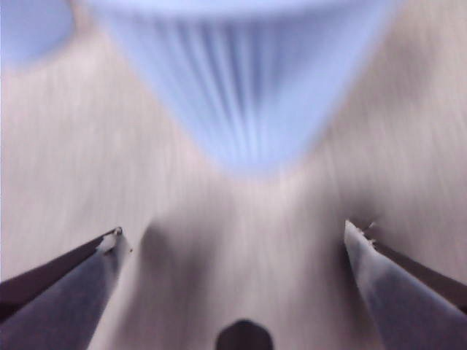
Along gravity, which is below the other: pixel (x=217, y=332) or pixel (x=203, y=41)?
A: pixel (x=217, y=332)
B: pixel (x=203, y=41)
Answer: A
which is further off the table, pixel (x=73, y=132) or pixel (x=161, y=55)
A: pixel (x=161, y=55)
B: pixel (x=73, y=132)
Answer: A
